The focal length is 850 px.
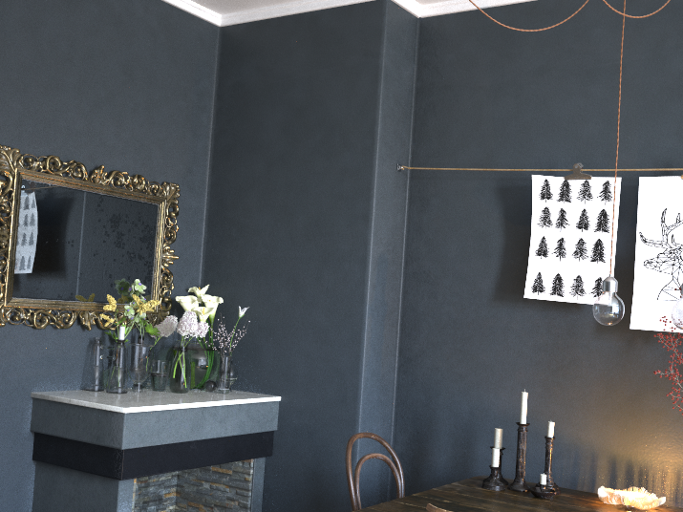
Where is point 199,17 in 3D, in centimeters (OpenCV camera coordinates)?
(-76, -128, 463)

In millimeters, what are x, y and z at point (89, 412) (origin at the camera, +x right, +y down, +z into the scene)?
(-1059, 658, 3606)

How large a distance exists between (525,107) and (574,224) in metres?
0.65

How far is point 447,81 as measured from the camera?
424 centimetres

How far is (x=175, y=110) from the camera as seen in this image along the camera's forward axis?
4.50m

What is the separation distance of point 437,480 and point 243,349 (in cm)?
121

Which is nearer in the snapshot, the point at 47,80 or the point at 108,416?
the point at 108,416

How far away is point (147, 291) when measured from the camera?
4.34m

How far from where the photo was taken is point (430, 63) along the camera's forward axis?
4306 millimetres

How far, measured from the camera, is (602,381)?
365cm

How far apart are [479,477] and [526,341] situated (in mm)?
654

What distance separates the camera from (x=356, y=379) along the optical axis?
4026 millimetres

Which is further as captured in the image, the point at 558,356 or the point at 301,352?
the point at 301,352

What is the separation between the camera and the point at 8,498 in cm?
374

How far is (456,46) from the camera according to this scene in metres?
4.23

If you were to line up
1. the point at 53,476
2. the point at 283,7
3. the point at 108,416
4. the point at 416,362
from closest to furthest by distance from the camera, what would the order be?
the point at 108,416 < the point at 53,476 < the point at 416,362 < the point at 283,7

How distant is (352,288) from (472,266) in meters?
0.59

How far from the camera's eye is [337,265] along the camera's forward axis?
13.6ft

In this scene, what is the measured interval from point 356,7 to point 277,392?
196 cm

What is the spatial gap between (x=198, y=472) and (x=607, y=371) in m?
2.14

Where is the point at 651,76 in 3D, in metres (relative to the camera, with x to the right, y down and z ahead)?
(1.35, -0.78, 3.65)

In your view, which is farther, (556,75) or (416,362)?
(416,362)

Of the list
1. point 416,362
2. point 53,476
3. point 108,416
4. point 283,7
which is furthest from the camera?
point 283,7
